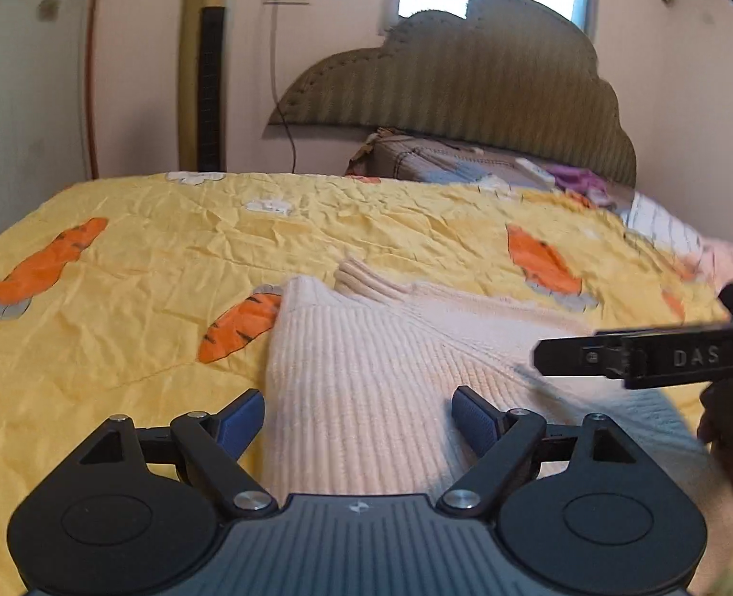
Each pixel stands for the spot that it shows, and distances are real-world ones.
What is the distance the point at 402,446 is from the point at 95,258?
1.100ft

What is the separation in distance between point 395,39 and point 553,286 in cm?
114.8

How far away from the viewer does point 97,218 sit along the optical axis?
1.161 ft

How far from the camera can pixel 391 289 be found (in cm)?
23.6

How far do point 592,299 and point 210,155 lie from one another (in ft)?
2.713

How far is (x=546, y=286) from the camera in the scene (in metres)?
0.359

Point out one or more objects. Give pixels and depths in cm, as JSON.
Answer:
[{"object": "pale pink ribbed knit sweater", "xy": [372, 374], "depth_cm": 15.6}, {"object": "yellow carrot-print bedspread", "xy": [147, 287], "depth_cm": 25.8}, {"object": "olive padded headboard", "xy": [458, 86], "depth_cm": 119.3}]

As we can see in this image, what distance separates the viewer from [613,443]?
7.3cm

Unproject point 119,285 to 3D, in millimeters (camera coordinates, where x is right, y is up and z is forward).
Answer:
(-209, 13, 253)

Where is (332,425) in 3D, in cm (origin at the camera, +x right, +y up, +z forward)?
(-1.3, -4.8, 13.0)

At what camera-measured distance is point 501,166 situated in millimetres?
1069

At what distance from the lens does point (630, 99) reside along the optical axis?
4.495 ft

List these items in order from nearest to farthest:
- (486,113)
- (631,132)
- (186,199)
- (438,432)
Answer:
(438,432) < (186,199) < (486,113) < (631,132)

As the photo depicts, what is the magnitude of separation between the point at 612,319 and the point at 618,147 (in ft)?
6.144

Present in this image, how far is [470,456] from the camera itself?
0.116m

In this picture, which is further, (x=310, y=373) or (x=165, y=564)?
(x=310, y=373)

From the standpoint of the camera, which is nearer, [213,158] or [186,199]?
[186,199]

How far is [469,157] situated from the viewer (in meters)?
1.078
